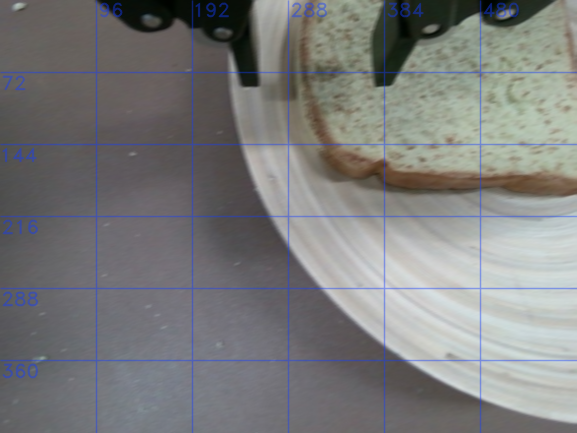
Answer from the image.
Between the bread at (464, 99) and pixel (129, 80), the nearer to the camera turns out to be the bread at (464, 99).
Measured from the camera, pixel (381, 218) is 17.2 centimetres away.
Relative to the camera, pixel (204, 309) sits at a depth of 19.2 centimetres.
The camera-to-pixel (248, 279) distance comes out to 19.5 centimetres.
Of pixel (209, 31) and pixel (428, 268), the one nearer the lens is pixel (209, 31).
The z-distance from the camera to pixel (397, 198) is 17.8 centimetres.
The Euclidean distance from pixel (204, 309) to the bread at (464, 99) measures 15.6 centimetres.
